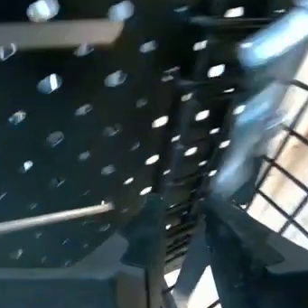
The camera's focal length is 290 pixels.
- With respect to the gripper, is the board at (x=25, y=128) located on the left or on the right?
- Left.
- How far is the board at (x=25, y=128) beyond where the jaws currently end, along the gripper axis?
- 0.7 cm.
